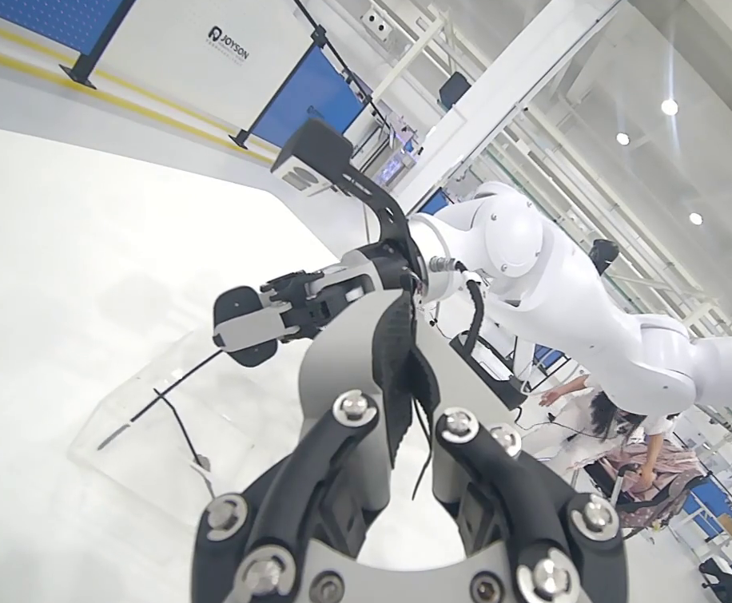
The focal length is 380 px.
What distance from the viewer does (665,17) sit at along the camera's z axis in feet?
10.913

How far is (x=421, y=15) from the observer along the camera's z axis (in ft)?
16.296

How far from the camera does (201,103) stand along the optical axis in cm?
293.9

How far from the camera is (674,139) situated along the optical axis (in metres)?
4.033

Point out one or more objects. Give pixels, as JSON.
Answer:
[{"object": "clear plastic plate", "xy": [118, 421]}, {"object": "thin black zip tie", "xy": [427, 464]}]

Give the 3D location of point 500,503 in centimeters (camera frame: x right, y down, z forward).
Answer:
(2.4, 3.7, 6.5)

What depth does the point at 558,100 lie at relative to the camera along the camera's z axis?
500.6cm

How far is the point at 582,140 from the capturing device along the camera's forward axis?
5016 mm

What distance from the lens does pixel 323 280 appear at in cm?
27.8

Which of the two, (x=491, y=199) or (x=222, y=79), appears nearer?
(x=491, y=199)

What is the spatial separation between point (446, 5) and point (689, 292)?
501.1cm

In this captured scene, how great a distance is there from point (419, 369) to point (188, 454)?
215mm

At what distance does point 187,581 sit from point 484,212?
12.13 inches

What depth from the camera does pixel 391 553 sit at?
12.04 inches

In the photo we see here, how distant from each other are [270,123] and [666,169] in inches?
182.68

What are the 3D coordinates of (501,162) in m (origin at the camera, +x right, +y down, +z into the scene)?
(1.950, -2.012, 5.430)

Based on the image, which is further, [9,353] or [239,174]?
[239,174]

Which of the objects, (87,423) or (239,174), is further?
(239,174)
